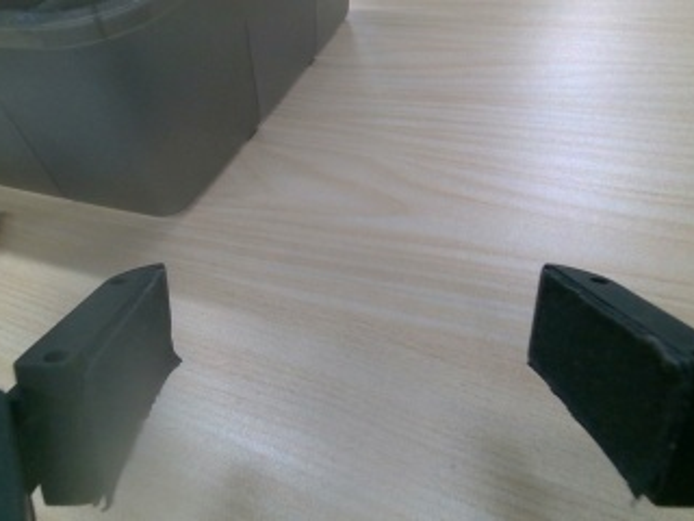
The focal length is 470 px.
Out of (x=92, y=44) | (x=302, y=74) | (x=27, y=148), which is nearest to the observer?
(x=92, y=44)

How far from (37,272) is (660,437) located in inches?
7.25

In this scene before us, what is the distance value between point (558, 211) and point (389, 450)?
0.349 feet

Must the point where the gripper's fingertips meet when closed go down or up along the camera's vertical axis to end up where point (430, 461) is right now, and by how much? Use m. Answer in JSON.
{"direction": "down", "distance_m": 0.042}

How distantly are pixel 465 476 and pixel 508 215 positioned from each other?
0.094 m

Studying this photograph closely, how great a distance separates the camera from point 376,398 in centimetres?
12.6

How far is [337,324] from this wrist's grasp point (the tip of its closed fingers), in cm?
3.3

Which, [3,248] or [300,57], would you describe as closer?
[3,248]

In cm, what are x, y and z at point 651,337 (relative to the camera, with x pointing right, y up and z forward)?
(4.3, -1.1, 7.0)

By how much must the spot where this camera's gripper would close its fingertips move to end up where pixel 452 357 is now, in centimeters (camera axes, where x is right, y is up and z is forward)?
(2.9, -2.0, 2.1)

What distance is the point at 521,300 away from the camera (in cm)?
14.5

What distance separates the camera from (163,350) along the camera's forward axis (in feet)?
0.297

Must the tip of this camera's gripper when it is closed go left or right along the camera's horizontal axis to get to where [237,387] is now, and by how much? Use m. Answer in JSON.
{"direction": "left", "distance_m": 0.030}

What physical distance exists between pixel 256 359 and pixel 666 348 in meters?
0.099

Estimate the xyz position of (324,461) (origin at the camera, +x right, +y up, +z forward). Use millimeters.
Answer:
(-6, -49, 116)

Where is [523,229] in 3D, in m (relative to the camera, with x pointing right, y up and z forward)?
(0.060, 0.011, 0.167)

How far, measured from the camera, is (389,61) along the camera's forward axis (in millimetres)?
259

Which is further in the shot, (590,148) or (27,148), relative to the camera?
(590,148)

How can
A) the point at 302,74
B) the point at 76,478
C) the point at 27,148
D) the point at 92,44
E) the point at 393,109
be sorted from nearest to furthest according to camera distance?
the point at 76,478, the point at 92,44, the point at 27,148, the point at 393,109, the point at 302,74

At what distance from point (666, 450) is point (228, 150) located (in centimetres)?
17.8

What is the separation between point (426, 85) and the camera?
239 millimetres

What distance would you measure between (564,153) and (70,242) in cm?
19.8

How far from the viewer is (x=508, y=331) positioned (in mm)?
138

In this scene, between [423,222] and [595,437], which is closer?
[595,437]

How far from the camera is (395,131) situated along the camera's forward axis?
21.3 centimetres

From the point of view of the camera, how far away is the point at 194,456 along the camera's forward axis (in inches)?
4.64

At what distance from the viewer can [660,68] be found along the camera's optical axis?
237mm
